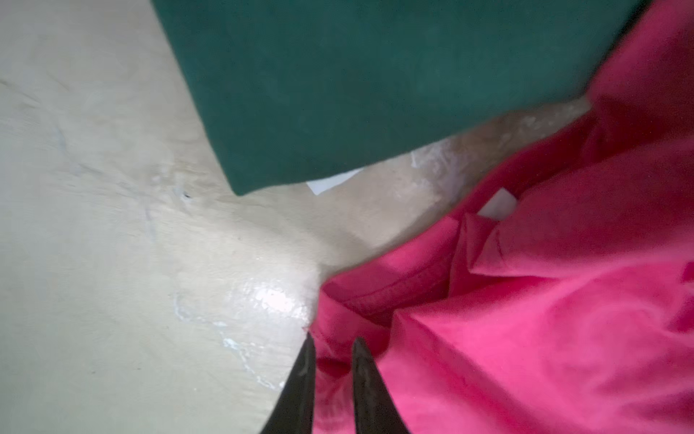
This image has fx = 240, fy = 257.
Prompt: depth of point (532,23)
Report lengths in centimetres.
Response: 6.4 cm.

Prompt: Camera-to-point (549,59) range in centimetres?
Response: 6.8 cm.

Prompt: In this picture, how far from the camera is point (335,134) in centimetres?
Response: 7.8 cm.

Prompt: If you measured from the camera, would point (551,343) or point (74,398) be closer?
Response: Point (551,343).

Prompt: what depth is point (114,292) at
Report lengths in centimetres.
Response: 14.9 cm.

